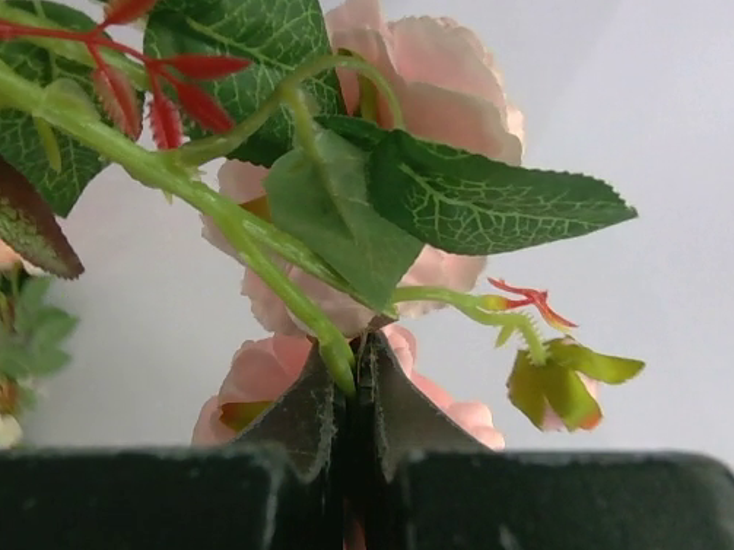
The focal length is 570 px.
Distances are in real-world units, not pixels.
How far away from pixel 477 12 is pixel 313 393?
0.532 meters

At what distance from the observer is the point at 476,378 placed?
1.760ft

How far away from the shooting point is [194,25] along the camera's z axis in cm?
10.5

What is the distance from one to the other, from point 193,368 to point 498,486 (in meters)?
0.594

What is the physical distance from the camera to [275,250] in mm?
111

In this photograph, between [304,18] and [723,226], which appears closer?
[304,18]

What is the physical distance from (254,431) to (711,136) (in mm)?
566

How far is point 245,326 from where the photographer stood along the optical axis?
1.933ft

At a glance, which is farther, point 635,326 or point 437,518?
point 635,326

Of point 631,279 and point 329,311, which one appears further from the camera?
point 631,279

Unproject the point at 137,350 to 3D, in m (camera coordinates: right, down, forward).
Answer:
(-0.239, 0.079, 0.593)

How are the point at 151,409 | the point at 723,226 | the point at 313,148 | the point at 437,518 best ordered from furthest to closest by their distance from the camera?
the point at 151,409, the point at 723,226, the point at 313,148, the point at 437,518

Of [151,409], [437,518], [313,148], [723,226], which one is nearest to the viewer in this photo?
[437,518]

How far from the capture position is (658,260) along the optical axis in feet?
1.708

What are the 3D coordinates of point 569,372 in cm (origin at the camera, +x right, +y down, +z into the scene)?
(5.9, 2.8, 16.6)

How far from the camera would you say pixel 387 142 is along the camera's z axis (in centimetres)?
11.2

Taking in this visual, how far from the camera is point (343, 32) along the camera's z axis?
123mm

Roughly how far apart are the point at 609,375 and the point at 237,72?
13.4 cm

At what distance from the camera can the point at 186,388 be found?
1.931 feet

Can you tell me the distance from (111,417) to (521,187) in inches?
23.18

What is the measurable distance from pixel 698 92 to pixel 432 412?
0.553 metres

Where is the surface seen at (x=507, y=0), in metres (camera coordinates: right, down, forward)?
(0.133, -0.259, 0.539)

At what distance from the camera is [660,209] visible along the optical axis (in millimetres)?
521
